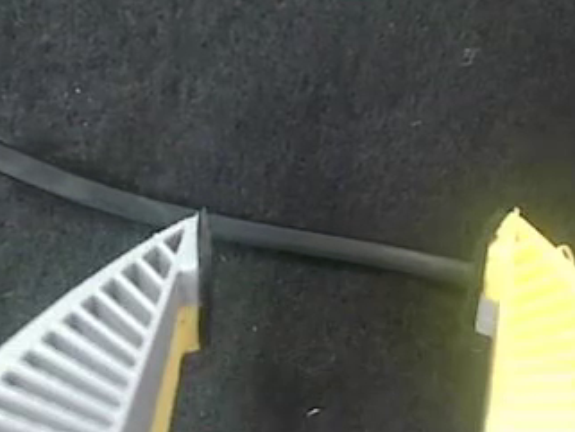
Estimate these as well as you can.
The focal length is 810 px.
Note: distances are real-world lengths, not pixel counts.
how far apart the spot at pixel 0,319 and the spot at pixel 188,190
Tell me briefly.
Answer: Just about 0.041 m.
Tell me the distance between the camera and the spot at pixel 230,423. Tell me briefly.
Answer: The depth is 0.155 m.
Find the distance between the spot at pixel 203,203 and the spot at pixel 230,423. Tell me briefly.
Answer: I get 0.041 m.
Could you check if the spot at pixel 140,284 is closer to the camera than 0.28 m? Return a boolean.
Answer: True
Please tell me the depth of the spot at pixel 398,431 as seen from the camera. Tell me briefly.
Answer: Looks like 0.157 m.
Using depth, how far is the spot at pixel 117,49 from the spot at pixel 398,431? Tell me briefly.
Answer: The distance is about 0.090 m.
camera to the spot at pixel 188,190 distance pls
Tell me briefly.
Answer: The depth is 0.158 m.
